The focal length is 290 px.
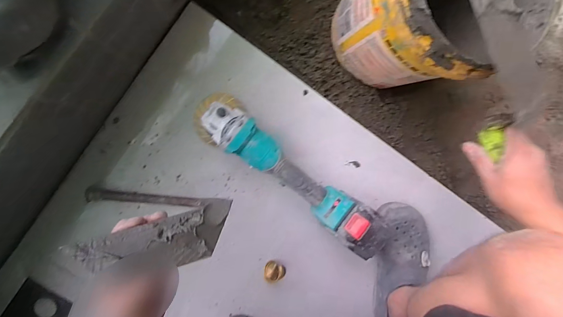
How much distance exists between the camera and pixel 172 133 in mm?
533

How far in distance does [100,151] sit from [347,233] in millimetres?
446

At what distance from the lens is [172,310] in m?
0.54

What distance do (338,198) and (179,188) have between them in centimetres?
29.0

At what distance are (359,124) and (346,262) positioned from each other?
0.955 ft

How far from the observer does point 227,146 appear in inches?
18.23

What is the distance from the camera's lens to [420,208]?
594 millimetres

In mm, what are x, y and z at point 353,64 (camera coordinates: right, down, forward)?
(135, -175, 542)

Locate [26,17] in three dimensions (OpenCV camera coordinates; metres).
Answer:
(-0.266, -0.147, 0.302)

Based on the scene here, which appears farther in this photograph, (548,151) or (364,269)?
(548,151)

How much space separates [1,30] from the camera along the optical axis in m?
0.27

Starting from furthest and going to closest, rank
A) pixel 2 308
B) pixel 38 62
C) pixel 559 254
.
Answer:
pixel 2 308 > pixel 38 62 > pixel 559 254

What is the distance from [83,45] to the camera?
36.0 cm

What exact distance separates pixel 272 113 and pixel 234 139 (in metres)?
0.12

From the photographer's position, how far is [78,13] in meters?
0.35

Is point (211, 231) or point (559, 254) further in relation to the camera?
point (211, 231)

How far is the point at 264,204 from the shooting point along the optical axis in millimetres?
578

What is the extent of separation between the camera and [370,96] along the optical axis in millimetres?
586

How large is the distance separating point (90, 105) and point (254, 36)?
12.21 inches

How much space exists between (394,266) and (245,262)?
28.1 cm

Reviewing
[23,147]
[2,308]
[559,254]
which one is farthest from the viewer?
[2,308]

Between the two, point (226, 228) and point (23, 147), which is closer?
point (23, 147)

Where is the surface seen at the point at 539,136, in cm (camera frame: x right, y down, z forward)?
(63.0, -5.3, 70.8)
